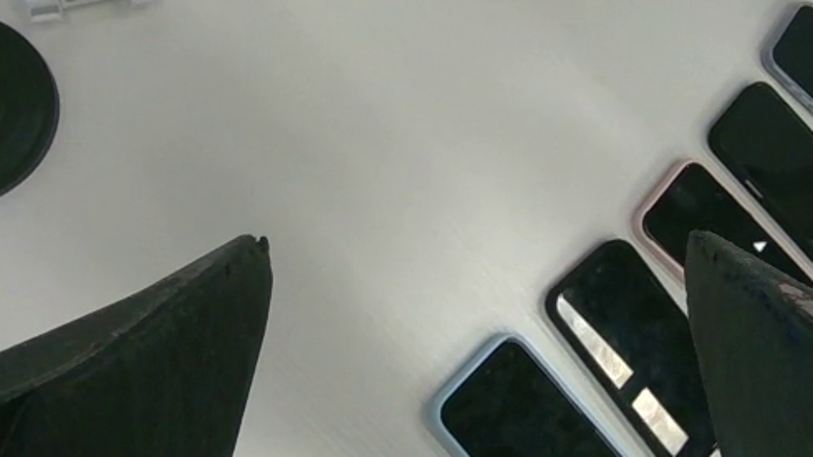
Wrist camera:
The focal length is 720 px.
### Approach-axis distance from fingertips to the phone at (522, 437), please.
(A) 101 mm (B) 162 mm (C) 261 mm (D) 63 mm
(D)

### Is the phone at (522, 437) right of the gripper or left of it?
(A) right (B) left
(A)

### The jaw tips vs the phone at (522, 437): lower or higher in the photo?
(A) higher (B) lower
(A)

